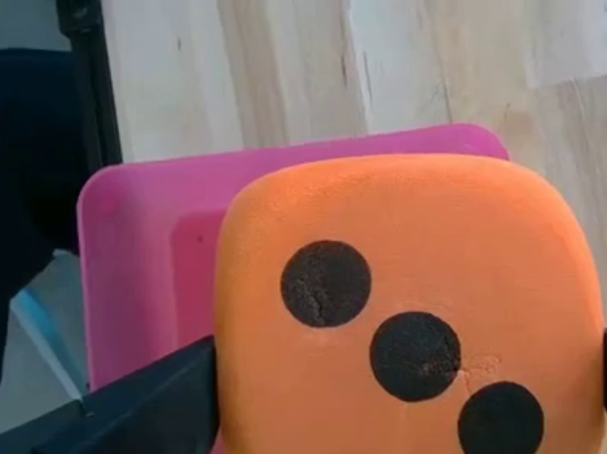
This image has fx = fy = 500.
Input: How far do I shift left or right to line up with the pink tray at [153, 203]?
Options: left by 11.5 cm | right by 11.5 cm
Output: left by 11.5 cm
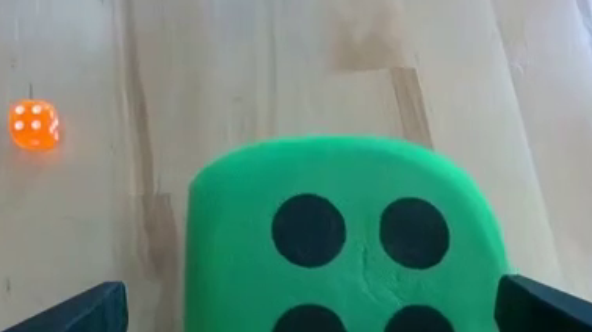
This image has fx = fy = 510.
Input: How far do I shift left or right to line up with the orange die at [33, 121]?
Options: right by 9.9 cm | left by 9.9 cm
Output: left by 9.9 cm
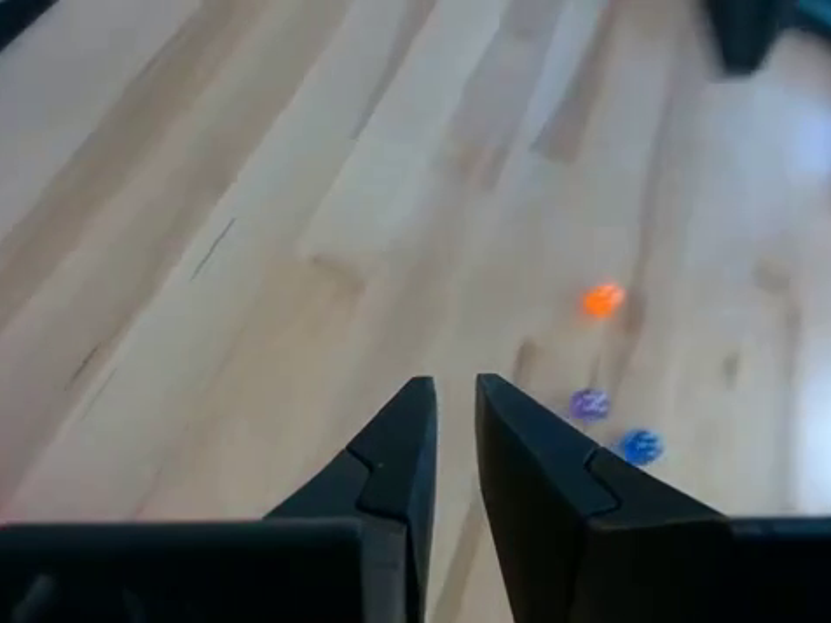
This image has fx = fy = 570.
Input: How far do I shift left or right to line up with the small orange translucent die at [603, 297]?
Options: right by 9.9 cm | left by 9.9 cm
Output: right by 9.9 cm
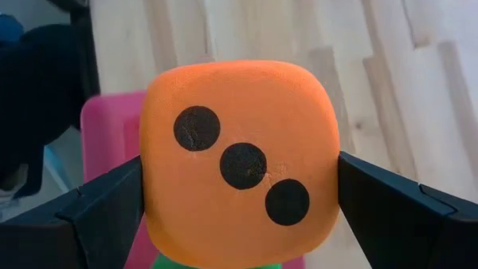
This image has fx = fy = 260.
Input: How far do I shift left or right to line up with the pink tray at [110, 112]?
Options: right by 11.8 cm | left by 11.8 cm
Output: left by 11.8 cm
